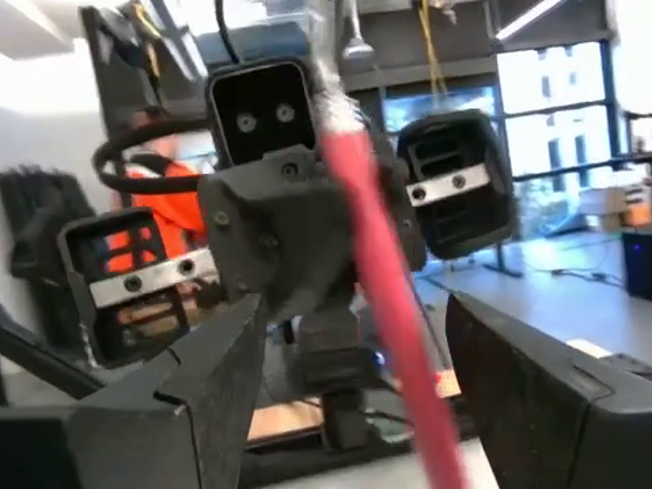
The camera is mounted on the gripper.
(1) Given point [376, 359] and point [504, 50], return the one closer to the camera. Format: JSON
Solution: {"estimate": "point [376, 359]"}
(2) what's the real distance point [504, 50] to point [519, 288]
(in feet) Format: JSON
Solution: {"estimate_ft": 8.7}
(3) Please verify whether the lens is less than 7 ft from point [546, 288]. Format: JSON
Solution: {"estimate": false}
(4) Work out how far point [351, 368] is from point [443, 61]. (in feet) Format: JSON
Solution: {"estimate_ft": 15.5}
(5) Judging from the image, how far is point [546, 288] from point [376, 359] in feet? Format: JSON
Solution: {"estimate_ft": 11.5}
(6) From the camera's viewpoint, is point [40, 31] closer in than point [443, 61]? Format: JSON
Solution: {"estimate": true}
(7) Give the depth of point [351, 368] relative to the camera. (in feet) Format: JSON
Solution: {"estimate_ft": 1.6}
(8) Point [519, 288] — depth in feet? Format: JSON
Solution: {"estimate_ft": 12.0}
